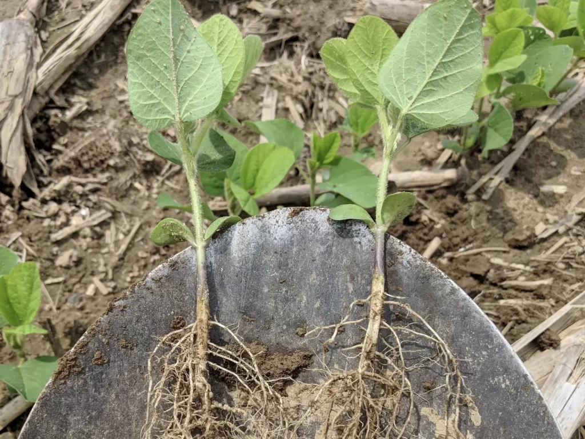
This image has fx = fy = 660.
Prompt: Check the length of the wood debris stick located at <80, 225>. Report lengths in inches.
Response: Roughly 1.7 in.

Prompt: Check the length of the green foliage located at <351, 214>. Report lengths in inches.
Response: Roughly 0.8 in.

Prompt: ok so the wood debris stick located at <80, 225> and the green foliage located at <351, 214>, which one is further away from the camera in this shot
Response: The wood debris stick.

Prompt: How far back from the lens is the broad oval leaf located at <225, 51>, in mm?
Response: Roughly 328 mm.

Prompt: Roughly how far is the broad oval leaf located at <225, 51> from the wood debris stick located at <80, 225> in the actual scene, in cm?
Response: Roughly 16.6 cm.

